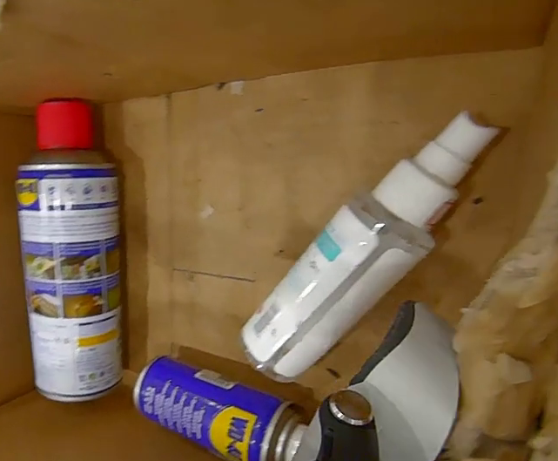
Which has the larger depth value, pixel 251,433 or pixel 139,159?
pixel 139,159
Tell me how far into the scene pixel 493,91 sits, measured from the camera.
roughly 8.0 in
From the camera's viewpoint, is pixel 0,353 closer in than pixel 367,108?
no
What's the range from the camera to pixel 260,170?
roughly 9.6 in
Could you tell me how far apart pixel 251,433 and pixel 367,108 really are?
roughly 6.8 in
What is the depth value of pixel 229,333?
roughly 10.6 in
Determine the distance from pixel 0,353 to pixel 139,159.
roughly 7.0 in
